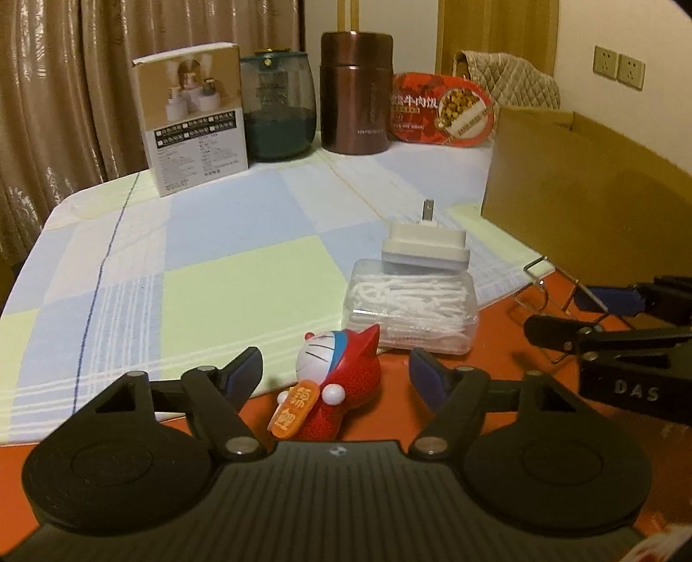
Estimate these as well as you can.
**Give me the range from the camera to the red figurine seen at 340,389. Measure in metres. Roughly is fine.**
It's about 0.13 metres away.

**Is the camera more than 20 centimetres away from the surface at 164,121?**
yes

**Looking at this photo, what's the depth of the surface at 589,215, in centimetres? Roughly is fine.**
It's about 21 centimetres away.

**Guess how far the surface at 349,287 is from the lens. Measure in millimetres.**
The surface at 349,287 sits about 204 millimetres away.

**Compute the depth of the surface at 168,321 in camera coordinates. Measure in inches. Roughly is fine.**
The camera is 8 inches from the surface at 168,321.

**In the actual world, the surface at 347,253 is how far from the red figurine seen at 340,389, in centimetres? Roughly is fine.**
Just about 16 centimetres.

